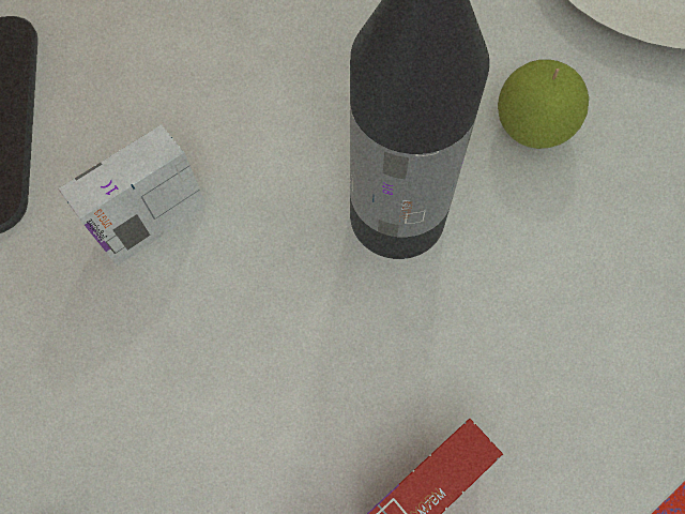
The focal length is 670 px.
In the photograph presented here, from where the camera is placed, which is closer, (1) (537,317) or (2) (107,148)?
(1) (537,317)

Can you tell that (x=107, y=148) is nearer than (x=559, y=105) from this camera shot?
No

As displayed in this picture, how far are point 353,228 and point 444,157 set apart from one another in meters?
0.14

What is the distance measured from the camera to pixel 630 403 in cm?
47.4

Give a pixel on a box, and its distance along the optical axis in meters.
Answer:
(135,195), 0.467 meters

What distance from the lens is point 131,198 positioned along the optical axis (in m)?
0.47

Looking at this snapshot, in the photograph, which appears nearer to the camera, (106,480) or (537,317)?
(106,480)

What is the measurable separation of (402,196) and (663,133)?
276 millimetres

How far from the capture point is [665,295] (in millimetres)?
506

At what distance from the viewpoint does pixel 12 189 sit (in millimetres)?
537

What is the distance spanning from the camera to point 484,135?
565mm

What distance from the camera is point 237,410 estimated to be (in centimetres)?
47.5

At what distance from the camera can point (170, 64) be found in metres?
0.60

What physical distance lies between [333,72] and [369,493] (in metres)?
0.35

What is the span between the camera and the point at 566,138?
52.7cm

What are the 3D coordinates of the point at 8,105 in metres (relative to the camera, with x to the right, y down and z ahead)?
(-0.283, -0.128, 0.570)

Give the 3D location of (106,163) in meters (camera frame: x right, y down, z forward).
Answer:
(-0.162, -0.065, 0.463)

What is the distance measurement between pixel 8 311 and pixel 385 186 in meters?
0.30
